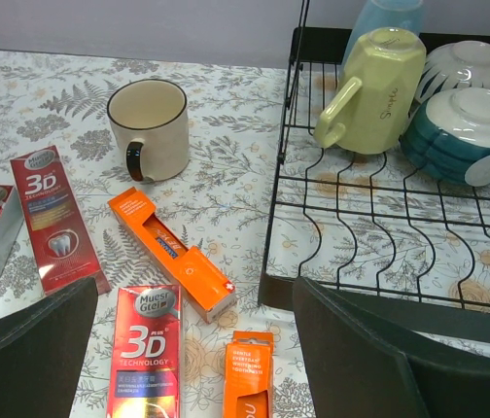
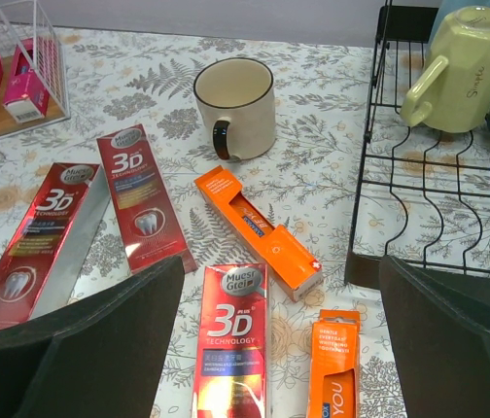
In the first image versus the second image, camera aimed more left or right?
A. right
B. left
A
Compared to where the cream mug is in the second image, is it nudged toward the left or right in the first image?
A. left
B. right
A
